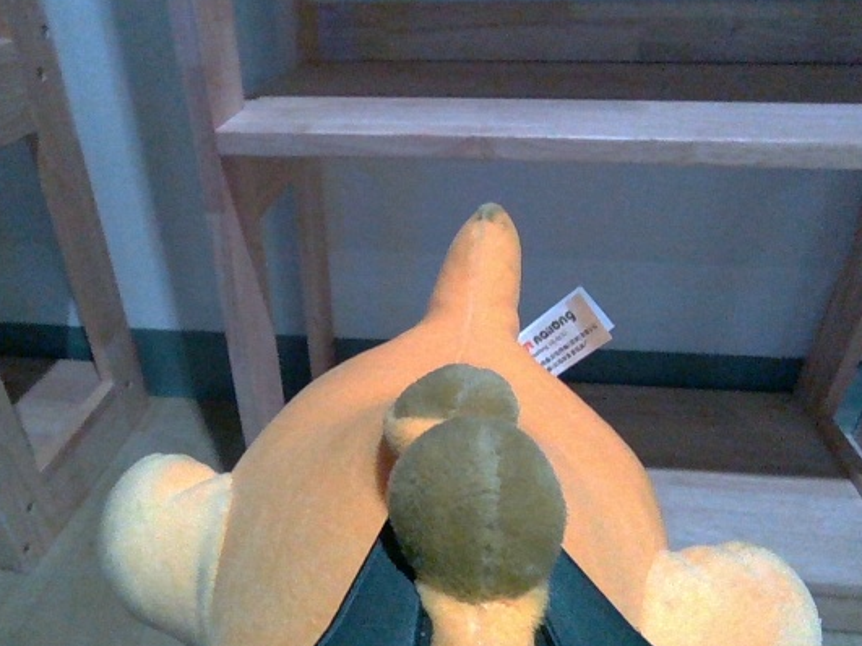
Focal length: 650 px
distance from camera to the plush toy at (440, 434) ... 7.5 cm
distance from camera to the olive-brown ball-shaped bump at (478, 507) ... 6.8 cm
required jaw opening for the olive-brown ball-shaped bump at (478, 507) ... 1.9 cm
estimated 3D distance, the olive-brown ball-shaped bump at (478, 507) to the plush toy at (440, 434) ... 1.0 cm
